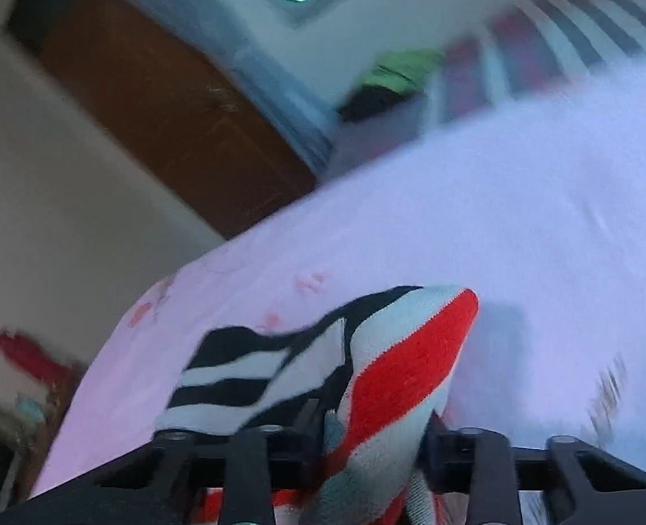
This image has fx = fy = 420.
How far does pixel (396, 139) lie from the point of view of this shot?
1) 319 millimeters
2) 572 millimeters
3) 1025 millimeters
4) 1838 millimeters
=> 3
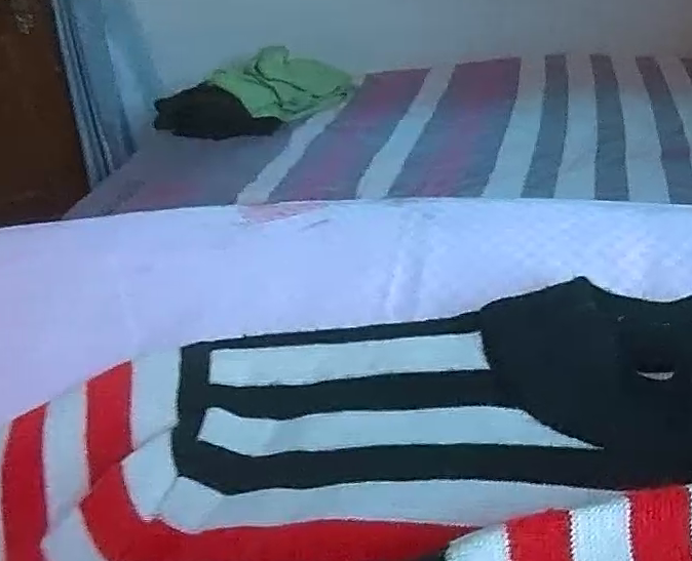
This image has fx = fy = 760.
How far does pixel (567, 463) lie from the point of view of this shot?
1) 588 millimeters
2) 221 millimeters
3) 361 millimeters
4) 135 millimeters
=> 2
